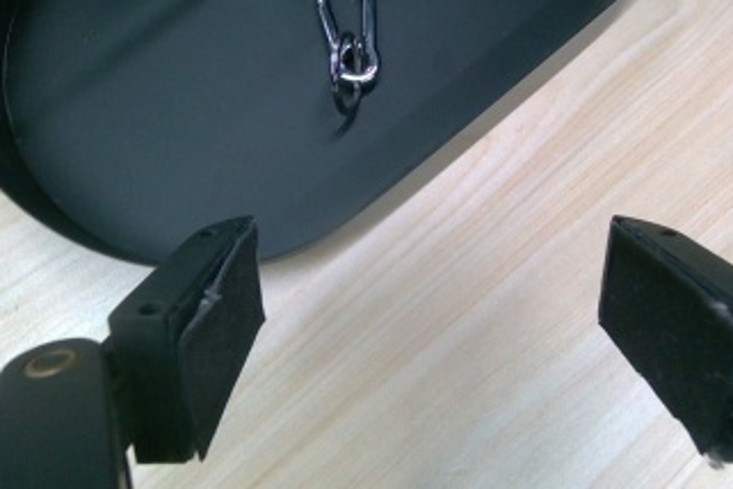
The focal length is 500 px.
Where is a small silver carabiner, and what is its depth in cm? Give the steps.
Pixel: (355, 60)
Edges: (328, 39), (375, 30)
Span in pixels = √((375 − 328)² + (39 − 30)²) = 48 px
Physical span ≈ 1.9 cm
Depth = focal length × physical span ÷ span in pixels = 500 × 1.9 ÷ 48 = 19.8 cm
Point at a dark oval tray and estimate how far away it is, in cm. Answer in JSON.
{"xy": [154, 124], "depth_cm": 18.4}
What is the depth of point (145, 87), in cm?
18.5
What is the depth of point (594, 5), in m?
0.216
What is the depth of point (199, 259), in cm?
8.0
